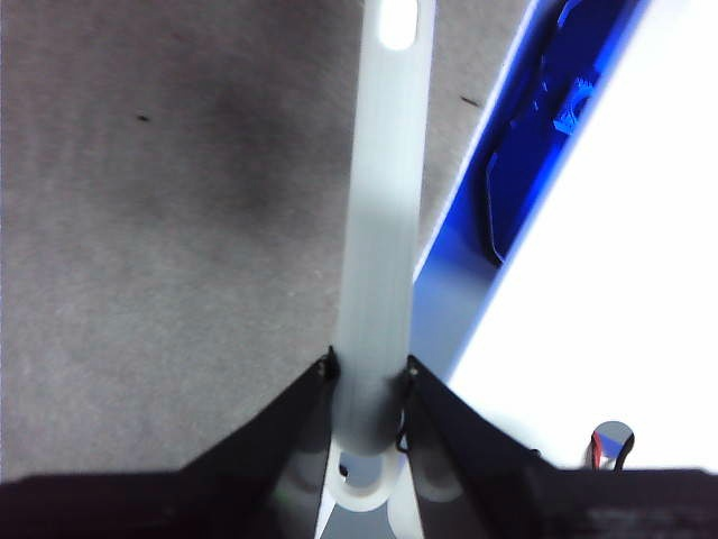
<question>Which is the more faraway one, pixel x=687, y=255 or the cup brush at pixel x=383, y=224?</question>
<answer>pixel x=687, y=255</answer>
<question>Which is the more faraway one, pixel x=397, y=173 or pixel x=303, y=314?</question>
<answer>pixel x=303, y=314</answer>
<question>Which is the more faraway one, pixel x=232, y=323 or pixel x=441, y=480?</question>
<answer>pixel x=232, y=323</answer>
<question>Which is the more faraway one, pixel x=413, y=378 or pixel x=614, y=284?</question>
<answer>pixel x=614, y=284</answer>
